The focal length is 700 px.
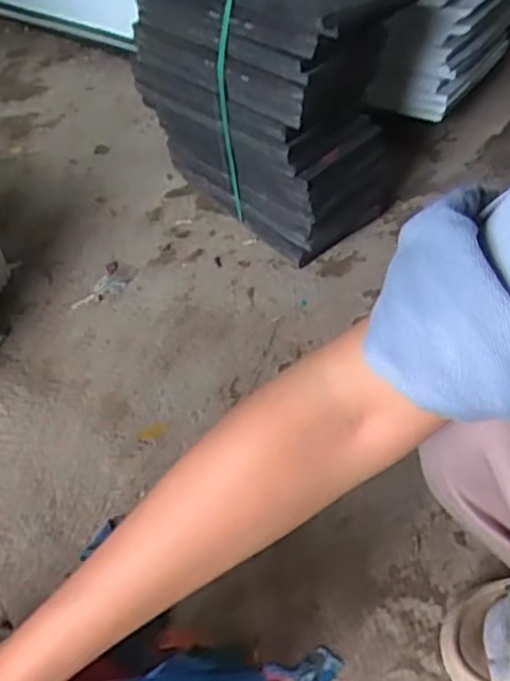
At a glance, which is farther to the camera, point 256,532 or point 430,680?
point 430,680

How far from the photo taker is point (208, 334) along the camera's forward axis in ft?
2.847

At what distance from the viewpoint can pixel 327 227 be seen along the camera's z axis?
929 millimetres

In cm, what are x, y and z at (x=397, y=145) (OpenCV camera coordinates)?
(20.6, -28.0, 100.4)

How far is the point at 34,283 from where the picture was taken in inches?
36.59

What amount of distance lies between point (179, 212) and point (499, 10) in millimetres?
650

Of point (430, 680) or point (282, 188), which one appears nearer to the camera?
point (430, 680)

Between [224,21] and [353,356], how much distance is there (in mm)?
655

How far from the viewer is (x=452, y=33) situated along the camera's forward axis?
1.074 metres

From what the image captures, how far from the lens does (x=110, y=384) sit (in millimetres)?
834

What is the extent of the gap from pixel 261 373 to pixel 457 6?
0.673m

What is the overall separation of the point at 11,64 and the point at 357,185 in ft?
2.959

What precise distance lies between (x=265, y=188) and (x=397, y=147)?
22.4cm

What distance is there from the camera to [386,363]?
270mm

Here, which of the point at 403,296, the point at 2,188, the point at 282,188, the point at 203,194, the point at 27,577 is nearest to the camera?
the point at 403,296

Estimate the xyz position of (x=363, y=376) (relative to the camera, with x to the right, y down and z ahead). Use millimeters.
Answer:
(46, 15, 300)

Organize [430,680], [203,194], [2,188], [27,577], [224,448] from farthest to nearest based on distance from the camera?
[2,188] > [203,194] > [27,577] > [430,680] > [224,448]

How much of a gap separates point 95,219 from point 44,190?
0.451ft

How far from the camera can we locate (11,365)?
0.857m

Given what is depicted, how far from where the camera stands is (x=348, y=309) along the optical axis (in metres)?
0.899

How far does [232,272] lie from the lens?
96.6 centimetres

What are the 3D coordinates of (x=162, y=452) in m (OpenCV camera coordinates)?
(-0.098, 0.119, 0.753)

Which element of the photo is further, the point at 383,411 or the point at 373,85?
the point at 373,85
